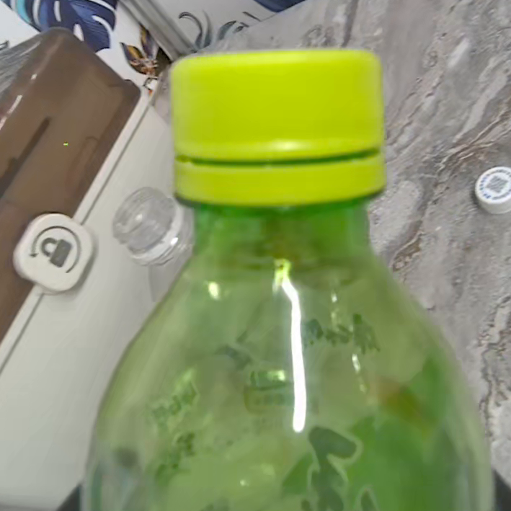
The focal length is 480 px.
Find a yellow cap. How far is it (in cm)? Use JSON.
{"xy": [274, 117], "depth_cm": 6.1}
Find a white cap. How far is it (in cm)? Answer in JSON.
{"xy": [501, 189], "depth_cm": 34.3}
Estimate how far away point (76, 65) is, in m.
0.402
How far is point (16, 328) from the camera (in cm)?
34.6
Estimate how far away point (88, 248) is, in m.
0.378
